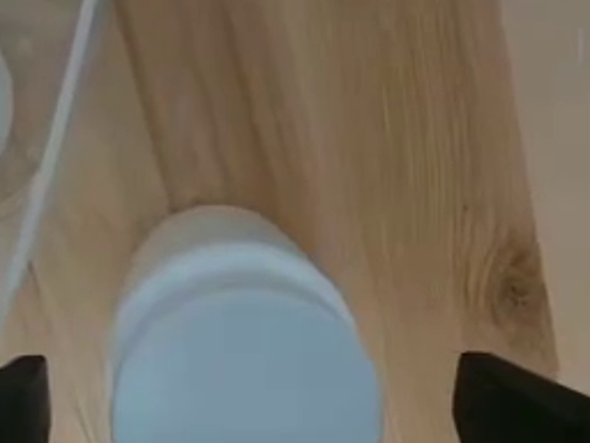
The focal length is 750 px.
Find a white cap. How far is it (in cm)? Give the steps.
Position in the image: (245, 421)
Edges: (114, 377), (376, 377)
Size in pixels = 376 - 114 = 262 px
Physical size ≈ 3.4 cm
Depth = focal length * physical size / size in pixels = 750 * 3.4 / 262 = 9.7 cm
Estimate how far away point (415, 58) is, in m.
0.16
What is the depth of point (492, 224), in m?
0.16
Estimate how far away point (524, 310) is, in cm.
16.7
